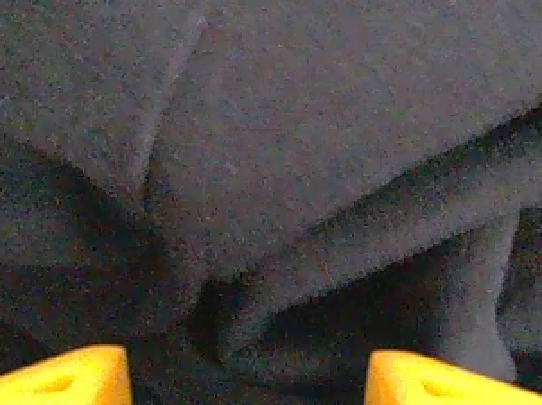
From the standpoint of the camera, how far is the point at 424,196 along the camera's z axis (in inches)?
4.31

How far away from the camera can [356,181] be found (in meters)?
0.099

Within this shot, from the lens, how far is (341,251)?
10.7 centimetres

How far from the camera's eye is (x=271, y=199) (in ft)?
0.311

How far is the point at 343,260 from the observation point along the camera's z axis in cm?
10.8

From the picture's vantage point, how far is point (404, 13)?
0.098 meters

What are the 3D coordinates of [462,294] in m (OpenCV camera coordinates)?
(0.030, 0.014, 0.116)

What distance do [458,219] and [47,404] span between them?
6.6 cm

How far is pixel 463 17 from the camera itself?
0.099 metres

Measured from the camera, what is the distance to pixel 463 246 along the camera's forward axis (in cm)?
11.6

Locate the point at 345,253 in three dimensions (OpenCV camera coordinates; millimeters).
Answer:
(11, 7, 107)

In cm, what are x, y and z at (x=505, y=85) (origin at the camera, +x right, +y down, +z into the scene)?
(3.4, -1.7, 10.1)

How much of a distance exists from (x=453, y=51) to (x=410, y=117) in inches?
0.45

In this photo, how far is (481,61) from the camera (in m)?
0.100

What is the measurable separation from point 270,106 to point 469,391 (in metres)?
0.042
